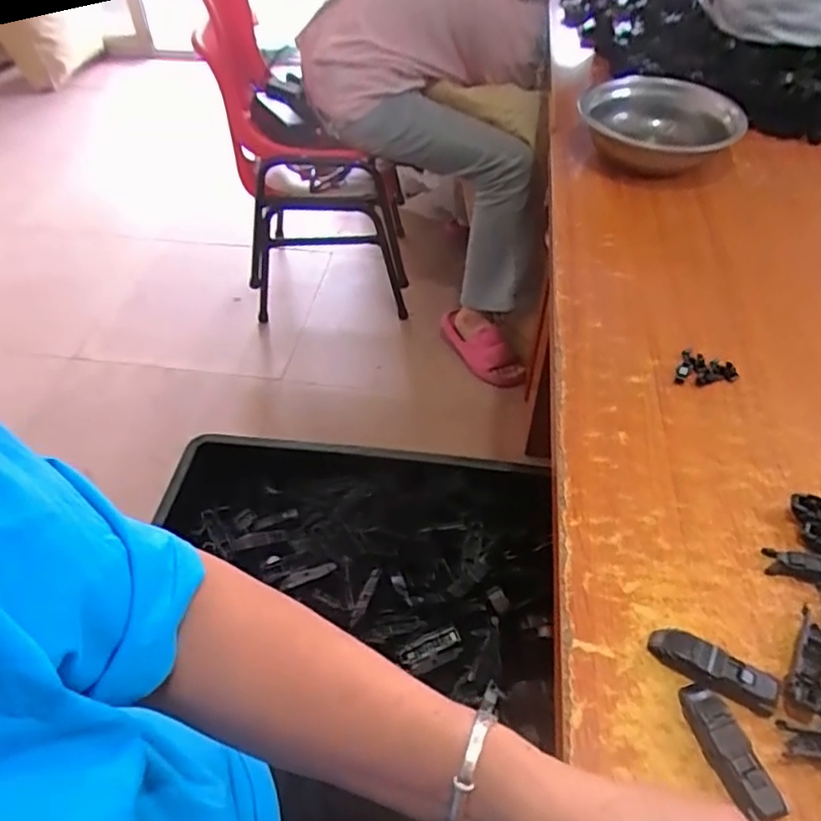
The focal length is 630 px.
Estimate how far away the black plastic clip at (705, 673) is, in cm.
38.5
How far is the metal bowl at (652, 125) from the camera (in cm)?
83.9
